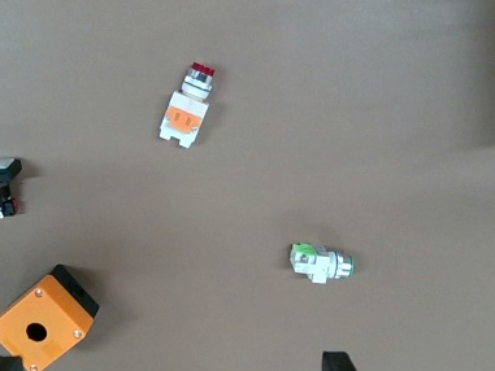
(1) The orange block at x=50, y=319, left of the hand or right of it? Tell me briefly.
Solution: To line up with the orange block at x=50, y=319, the gripper must shift left.
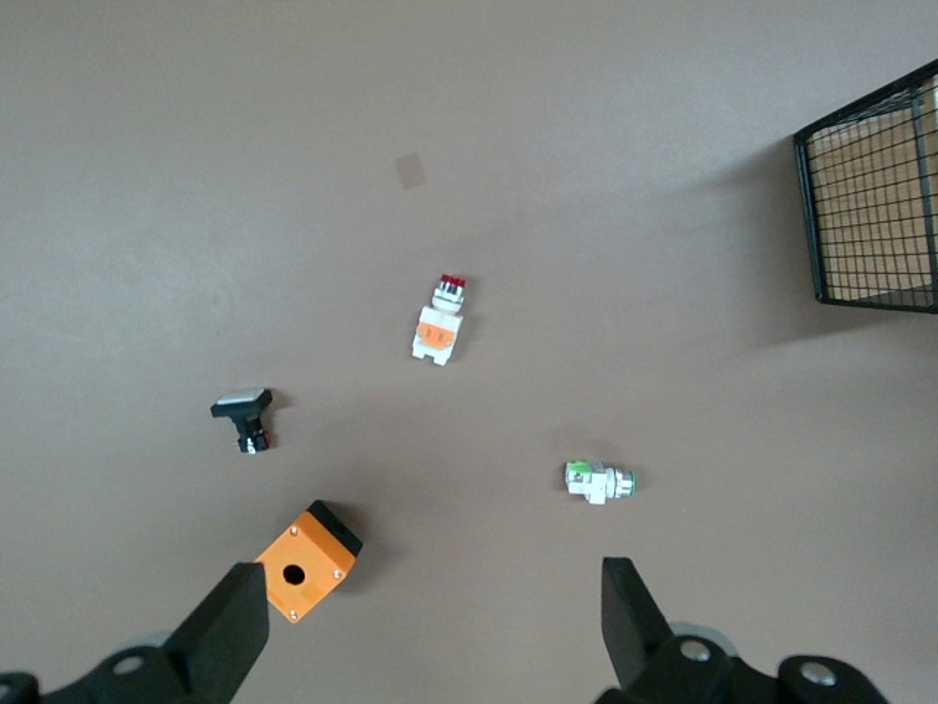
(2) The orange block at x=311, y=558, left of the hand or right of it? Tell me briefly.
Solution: To line up with the orange block at x=311, y=558, the gripper must shift left.
